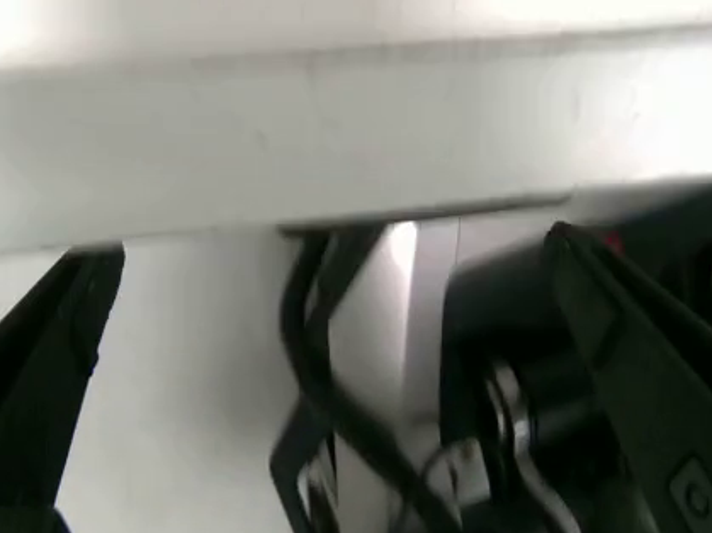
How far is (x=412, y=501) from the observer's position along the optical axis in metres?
0.416

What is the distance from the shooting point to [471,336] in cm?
41.6

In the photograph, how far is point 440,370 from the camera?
16.08 inches

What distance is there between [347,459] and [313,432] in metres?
0.032

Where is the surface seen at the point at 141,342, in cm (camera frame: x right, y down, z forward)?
(-21.6, 7.6, 54.2)

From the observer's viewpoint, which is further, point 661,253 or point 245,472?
point 245,472

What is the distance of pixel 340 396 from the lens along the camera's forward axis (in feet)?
1.353

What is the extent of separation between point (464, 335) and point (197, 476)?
0.344 metres

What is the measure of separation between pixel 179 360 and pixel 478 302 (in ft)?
1.020

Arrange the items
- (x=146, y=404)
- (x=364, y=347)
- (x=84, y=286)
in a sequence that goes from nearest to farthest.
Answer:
(x=84, y=286)
(x=364, y=347)
(x=146, y=404)

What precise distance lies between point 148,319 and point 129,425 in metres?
0.118

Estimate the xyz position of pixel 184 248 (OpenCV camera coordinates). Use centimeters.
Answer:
(-16.7, -1.8, 52.8)

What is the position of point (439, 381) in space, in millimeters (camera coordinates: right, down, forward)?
(58, 82, 409)

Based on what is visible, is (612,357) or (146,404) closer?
(612,357)

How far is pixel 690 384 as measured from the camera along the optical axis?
84mm

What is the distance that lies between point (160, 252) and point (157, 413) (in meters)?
0.170

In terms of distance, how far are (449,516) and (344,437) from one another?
0.100 metres

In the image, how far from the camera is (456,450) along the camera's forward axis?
44.3cm

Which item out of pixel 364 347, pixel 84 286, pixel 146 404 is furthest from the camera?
pixel 146 404

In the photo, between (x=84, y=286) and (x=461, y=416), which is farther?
(x=461, y=416)

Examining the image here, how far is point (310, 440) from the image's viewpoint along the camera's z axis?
430 mm

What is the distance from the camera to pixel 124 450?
562 mm

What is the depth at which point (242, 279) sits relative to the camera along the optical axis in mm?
544
